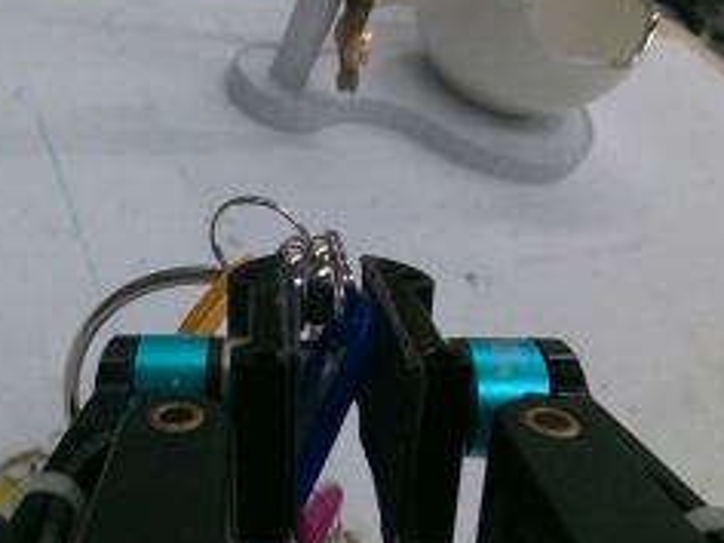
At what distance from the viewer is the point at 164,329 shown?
0.752 ft

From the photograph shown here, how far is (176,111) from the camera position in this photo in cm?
31.3

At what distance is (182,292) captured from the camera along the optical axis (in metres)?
0.244

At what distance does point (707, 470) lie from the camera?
1.000 ft

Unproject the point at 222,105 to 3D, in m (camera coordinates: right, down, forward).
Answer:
(-0.071, -0.084, 0.331)

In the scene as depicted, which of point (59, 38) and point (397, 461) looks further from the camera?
point (59, 38)

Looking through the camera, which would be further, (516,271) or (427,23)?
(427,23)

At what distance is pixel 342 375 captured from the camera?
0.342 ft

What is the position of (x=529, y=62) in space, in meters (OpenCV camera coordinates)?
(0.085, -0.109, 0.365)

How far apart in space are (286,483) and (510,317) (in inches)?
9.71

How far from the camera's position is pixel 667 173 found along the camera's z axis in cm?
49.6

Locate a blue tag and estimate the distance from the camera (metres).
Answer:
(332,375), 0.105 metres

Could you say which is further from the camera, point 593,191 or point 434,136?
point 593,191

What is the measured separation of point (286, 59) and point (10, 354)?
20.5cm

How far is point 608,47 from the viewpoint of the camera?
16.42 inches

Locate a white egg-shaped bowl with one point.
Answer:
(535, 19)

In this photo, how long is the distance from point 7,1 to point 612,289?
342mm

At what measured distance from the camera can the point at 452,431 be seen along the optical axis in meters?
0.082

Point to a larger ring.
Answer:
(121, 317)

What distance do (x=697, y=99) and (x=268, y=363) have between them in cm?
64.1
